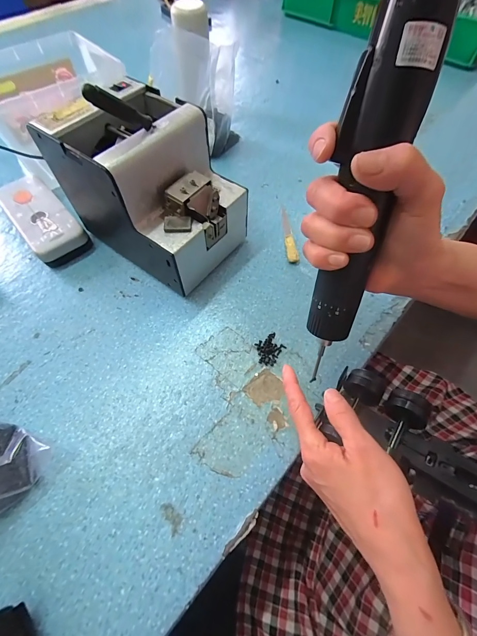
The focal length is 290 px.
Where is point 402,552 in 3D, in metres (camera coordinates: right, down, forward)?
(0.099, 0.141, 0.175)

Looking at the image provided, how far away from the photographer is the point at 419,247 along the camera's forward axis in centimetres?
18.3

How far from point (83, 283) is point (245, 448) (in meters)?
0.276

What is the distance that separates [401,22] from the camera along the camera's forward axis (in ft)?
0.450

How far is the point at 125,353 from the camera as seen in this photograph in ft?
1.047

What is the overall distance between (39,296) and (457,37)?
915 millimetres

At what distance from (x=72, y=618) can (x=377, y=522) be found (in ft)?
0.763

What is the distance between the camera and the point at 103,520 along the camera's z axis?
24.4 cm

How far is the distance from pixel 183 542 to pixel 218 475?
0.055 meters

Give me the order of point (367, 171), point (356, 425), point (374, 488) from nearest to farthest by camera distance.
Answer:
point (367, 171), point (374, 488), point (356, 425)

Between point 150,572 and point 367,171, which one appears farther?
point 150,572

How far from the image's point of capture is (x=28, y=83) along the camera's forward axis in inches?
17.76

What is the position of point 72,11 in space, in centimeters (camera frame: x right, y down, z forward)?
(-44.6, -82.1, 77.8)

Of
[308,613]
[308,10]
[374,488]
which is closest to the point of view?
[374,488]

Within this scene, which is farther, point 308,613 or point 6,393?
point 308,613

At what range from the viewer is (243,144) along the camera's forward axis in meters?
0.507

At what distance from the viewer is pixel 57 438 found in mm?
276

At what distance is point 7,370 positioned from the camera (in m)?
0.307

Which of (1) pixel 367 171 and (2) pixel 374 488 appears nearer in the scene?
(1) pixel 367 171

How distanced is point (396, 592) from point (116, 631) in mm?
197

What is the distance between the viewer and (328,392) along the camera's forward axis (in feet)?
0.828

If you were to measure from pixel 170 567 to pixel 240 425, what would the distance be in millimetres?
120

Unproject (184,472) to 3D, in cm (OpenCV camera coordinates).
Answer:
(-4.9, 14.0, 26.3)
